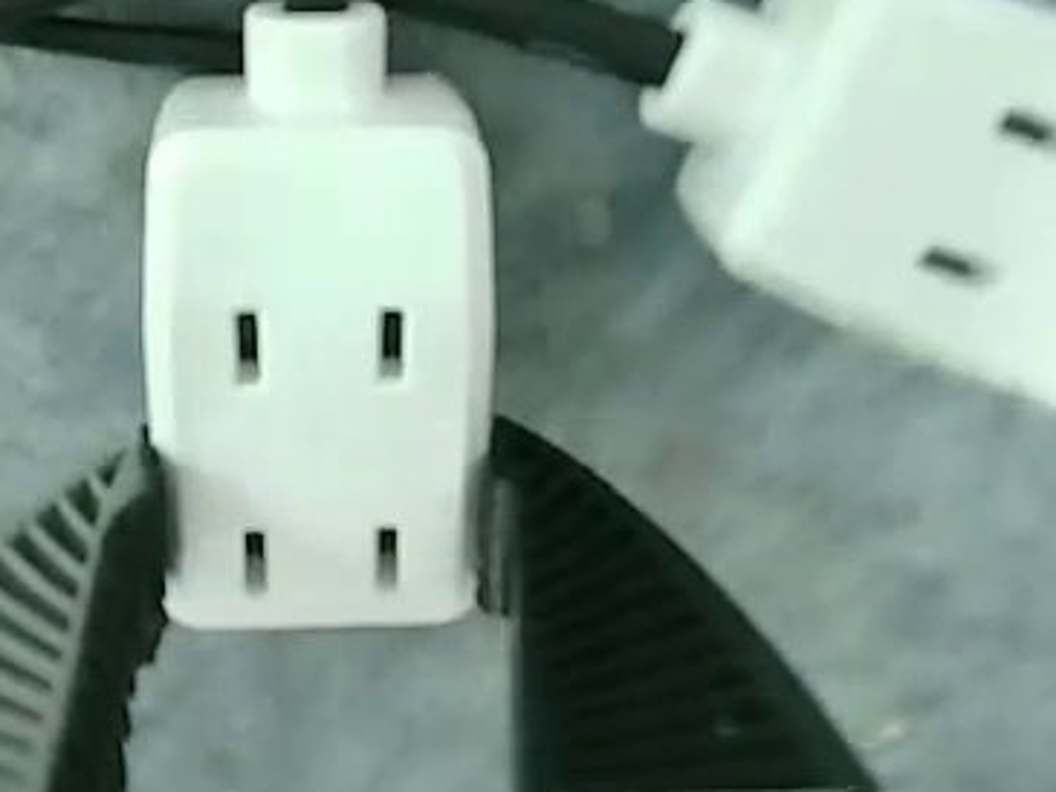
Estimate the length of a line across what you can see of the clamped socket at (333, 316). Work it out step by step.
Physical span ≈ 2.6 cm
Endpoints: (143, 316), (493, 316)
Span in pixels = 493 - 143 = 350 px
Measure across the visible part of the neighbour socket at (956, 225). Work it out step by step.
Physical span ≈ 2.8 cm
Endpoints: (909, 357), (1039, 1)
Span in pixels = √((1039 - 909)² + (357 - 1)²) = 379 px
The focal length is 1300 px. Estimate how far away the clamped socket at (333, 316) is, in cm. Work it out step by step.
Depth = focal length × physical span / span in pixels = 1300 × 2.6 / 350 = 9.7 cm
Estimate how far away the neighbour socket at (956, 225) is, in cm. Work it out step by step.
Depth = focal length × physical span / span in pixels = 1300 × 2.8 / 379 = 9.6 cm
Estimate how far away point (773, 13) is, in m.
0.104
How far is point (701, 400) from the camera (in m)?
0.125
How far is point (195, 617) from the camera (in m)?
0.106
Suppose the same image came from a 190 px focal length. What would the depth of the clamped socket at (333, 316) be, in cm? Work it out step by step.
Depth = focal length × physical span / span in pixels = 190 × 2.6 / 350 = 1.4 cm
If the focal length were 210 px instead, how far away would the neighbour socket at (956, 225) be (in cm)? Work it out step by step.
Depth = focal length × physical span / span in pixels = 210 × 2.8 / 379 = 1.6 cm
